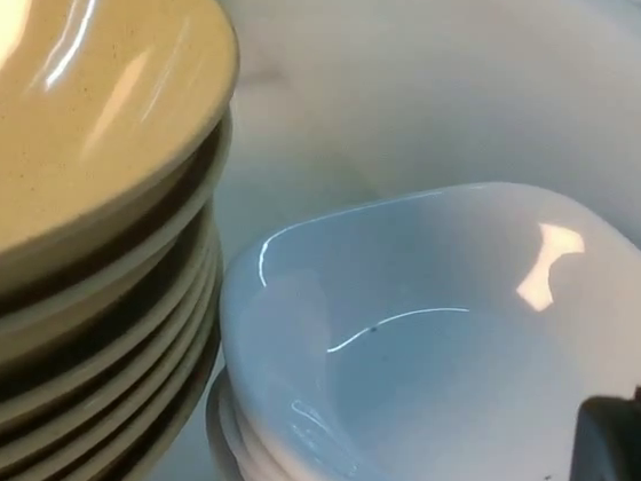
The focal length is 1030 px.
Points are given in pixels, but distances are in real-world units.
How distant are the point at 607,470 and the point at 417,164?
1.156 feet

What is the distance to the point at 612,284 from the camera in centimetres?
30.9

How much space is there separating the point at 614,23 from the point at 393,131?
0.156 meters

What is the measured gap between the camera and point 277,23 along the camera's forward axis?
0.571m

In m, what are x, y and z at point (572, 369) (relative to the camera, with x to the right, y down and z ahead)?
(0.073, 0.037, 0.306)

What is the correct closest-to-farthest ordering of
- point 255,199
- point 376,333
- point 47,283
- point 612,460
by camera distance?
point 612,460 → point 47,283 → point 376,333 → point 255,199

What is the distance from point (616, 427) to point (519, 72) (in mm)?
277

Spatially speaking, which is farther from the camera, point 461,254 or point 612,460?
point 461,254

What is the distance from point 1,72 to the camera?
0.343 metres

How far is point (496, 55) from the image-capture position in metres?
0.382

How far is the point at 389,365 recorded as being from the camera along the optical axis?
30.9 centimetres

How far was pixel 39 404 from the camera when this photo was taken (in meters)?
0.223

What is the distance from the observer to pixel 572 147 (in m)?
0.351

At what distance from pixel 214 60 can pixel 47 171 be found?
0.271 ft

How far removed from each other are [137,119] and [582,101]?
0.145 m

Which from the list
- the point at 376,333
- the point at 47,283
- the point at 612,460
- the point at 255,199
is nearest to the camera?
the point at 612,460

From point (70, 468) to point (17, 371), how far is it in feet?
0.107

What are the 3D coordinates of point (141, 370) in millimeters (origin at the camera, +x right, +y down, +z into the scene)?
(-43, 31, 249)

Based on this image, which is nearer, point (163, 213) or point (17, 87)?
point (163, 213)

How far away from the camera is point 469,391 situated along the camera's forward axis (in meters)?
0.303

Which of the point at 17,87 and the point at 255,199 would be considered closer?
the point at 17,87

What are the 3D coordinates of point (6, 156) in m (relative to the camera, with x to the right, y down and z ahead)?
(-0.104, -0.028, 0.336)

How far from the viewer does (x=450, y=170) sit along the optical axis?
428 mm
